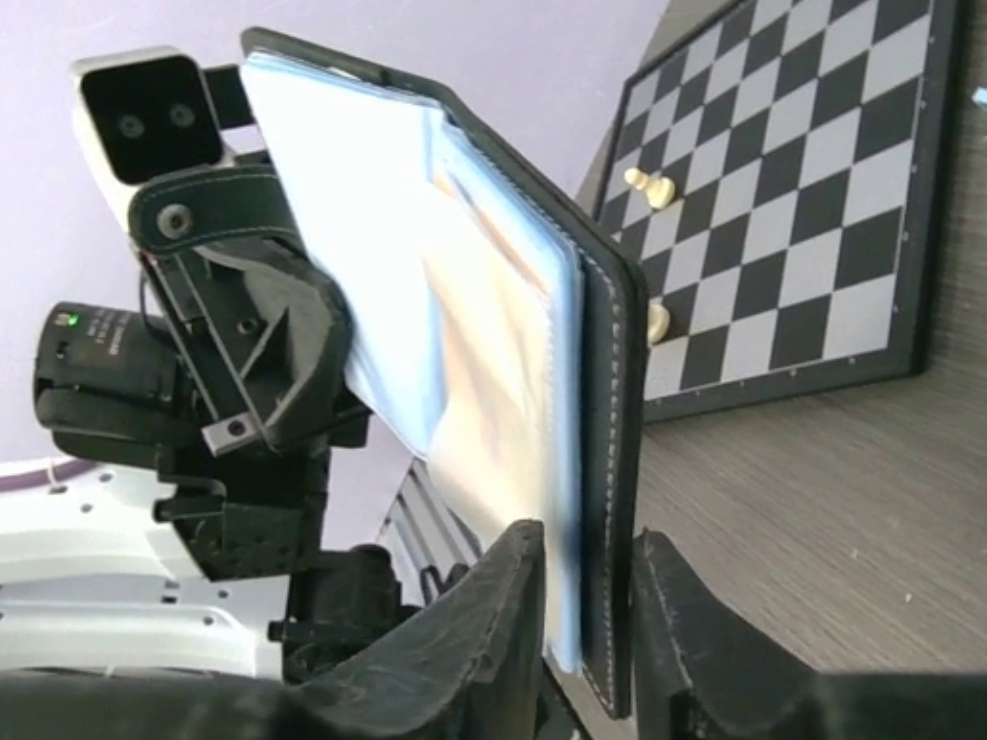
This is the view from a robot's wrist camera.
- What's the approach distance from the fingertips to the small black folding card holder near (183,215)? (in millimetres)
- About 112 millimetres, forward only.
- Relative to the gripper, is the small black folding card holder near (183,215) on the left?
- yes
